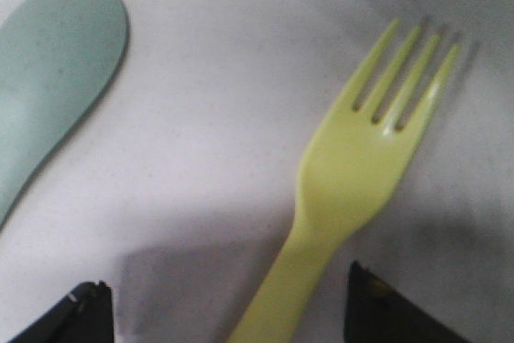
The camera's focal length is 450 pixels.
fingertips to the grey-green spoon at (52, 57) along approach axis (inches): 1.4
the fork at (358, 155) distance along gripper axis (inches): 0.8
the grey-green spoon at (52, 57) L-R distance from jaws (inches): left by 2.0
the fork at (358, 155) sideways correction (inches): right by 1.4
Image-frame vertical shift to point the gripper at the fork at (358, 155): up
